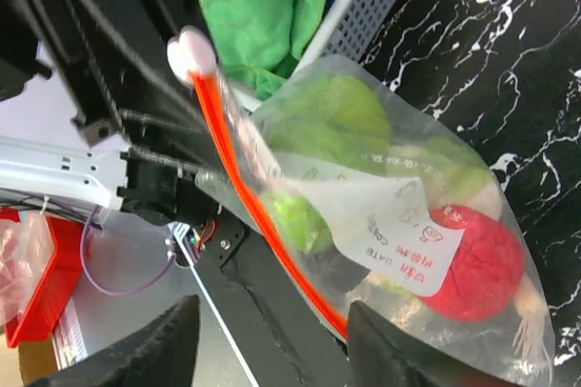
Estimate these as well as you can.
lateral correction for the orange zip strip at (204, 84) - Left.
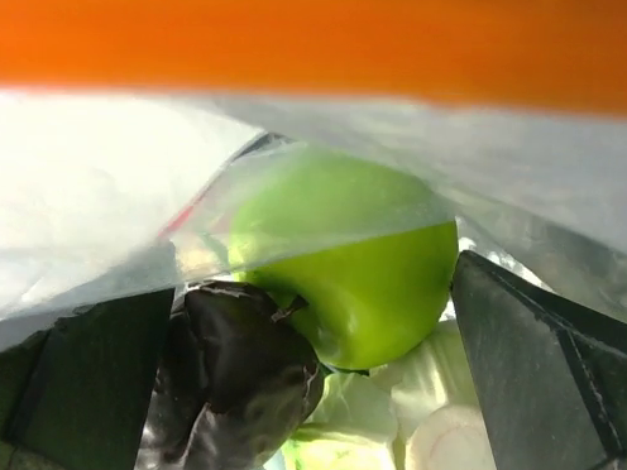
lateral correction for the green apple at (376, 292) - Right.
